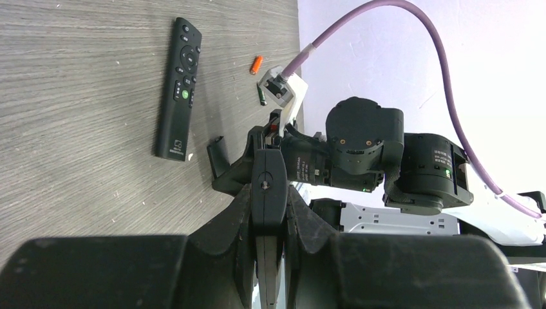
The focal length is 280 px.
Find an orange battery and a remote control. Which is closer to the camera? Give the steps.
Orange battery: at (256, 64), depth ≈ 48.1 cm
Remote control: at (181, 78), depth ≈ 29.5 cm
Comparison: 29.5 < 48.1
Answer: remote control
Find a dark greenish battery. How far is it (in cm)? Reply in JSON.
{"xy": [264, 104], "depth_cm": 52.1}
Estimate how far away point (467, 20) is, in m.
0.623
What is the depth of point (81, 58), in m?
0.209
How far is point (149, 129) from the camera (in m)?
0.274
